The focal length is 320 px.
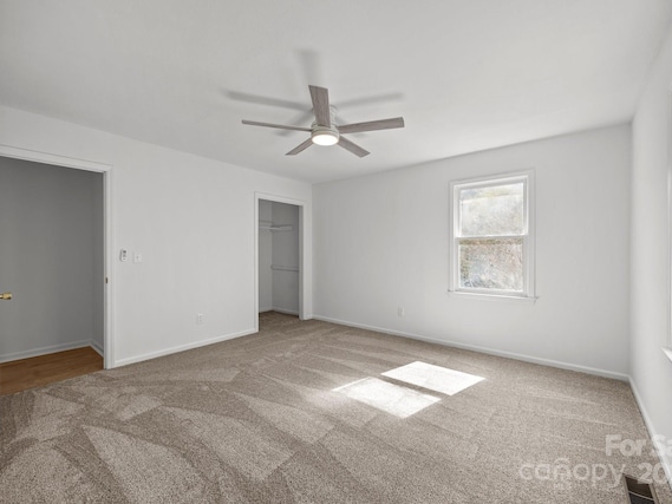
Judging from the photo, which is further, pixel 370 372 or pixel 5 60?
pixel 370 372

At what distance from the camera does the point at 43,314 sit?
418cm

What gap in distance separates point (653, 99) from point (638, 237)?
1.09m

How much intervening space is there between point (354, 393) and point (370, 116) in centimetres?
247

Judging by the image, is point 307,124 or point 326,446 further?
point 307,124

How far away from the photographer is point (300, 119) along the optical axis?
9.85 feet

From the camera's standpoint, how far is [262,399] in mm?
2720

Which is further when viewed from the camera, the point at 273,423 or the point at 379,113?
the point at 379,113

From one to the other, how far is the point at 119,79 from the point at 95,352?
344 centimetres

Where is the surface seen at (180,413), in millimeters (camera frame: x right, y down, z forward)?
(-1167, 1218, 2493)

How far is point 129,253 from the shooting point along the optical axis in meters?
3.68

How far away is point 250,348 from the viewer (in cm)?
415

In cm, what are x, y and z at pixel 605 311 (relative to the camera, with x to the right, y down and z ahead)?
(269, 59, 311)

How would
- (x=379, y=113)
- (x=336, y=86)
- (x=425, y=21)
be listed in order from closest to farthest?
(x=425, y=21) < (x=336, y=86) < (x=379, y=113)

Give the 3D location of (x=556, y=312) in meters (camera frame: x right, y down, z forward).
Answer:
(2.38, 0.65, 3.38)

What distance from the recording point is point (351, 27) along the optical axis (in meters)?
1.80

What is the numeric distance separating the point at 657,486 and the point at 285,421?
219 centimetres

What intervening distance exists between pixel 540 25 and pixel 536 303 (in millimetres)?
2781

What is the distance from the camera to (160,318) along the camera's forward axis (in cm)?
394

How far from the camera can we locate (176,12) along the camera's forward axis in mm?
1743

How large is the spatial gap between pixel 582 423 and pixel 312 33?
3.17 m

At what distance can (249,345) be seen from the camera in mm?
4307

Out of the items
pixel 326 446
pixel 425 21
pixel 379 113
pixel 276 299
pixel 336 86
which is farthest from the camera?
pixel 276 299
